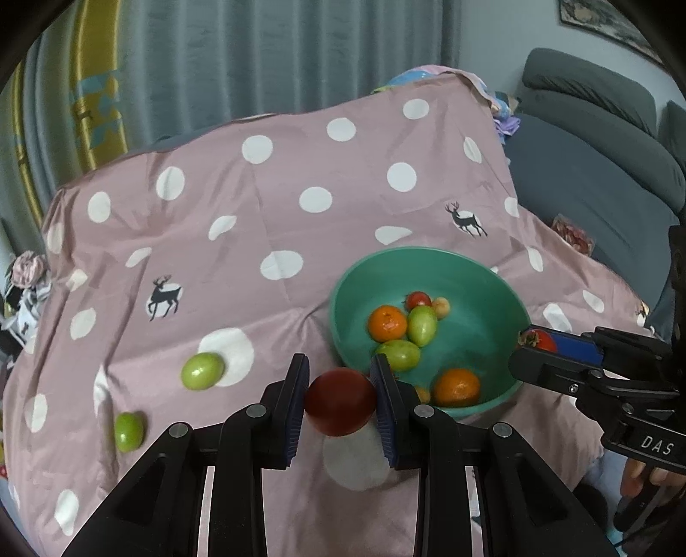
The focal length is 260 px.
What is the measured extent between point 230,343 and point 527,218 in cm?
69.3

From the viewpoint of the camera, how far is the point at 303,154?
1.724 feet

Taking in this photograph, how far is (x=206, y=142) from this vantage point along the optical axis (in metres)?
0.450

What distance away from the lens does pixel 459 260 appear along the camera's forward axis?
0.978 ft

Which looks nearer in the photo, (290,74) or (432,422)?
(432,422)

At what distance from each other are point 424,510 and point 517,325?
25.5cm

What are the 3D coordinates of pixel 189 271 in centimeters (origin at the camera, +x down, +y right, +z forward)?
(-3.5, -25.4, 39.1)

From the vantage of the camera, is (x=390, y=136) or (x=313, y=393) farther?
(x=390, y=136)

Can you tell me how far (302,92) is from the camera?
77.4 centimetres

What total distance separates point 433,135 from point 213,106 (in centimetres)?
73.1

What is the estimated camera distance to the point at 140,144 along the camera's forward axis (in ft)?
2.005

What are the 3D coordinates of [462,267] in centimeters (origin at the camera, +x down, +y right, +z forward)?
(-3.1, 14.9, 29.9)

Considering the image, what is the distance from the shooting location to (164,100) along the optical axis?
562 mm

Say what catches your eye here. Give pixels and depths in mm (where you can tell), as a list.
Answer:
- pink polka-dot cloth [299, 223]: 483 mm
- grey sofa [600, 172]
- dark red tomato [341, 402]: 95 mm
- green bowl [475, 274]: 291 mm

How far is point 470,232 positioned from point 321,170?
349mm

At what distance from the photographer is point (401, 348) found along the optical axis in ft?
0.839

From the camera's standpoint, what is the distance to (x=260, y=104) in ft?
2.522

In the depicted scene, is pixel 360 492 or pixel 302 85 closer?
pixel 360 492
